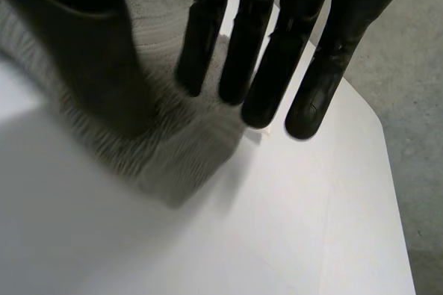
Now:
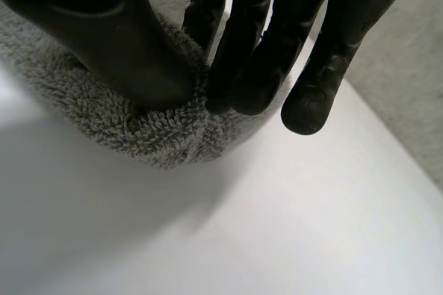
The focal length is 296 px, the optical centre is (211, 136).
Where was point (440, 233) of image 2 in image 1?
[338, 109]
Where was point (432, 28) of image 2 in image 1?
out of view
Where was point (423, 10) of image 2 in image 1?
out of view
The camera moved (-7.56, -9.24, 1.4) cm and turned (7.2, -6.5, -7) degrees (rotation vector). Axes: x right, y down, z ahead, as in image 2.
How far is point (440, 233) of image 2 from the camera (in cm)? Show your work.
In image 1: (338, 109)
Lens distortion: small
Corrected for the turn = (338, 109) rotated by (-7.2, 6.5, 7) degrees = (380, 164)
Parallax in y = 164 − 233 = -69 px
Pixels from centre = 164 − 136 = 28 px
Depth = (focal length × move down − pixels from centre × move ahead) / parallax = (296 × (-9.24) − 28 × 1.4) / (-69) = (-2735.04 − 39.2) / (-69) = -2774.24 / (-69) = 40.2 cm
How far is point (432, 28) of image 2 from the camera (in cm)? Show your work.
In image 1: out of view, so can't triangulate
Estimated depth ≈ 50.8 cm
